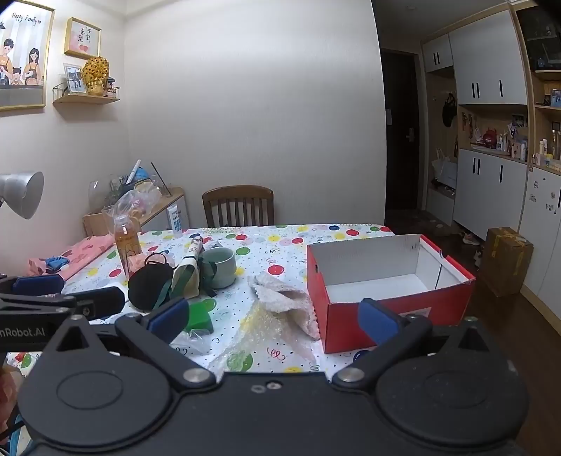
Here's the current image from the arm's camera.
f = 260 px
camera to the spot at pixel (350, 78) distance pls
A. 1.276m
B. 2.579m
A
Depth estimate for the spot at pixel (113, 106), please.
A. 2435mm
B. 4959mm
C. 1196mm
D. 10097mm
C
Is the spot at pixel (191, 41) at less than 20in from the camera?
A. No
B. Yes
A
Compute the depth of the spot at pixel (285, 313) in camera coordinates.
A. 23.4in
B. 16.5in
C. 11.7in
B
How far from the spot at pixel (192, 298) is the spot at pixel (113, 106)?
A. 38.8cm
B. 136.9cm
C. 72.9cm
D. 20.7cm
B
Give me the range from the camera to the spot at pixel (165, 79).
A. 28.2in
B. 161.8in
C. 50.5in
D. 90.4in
C
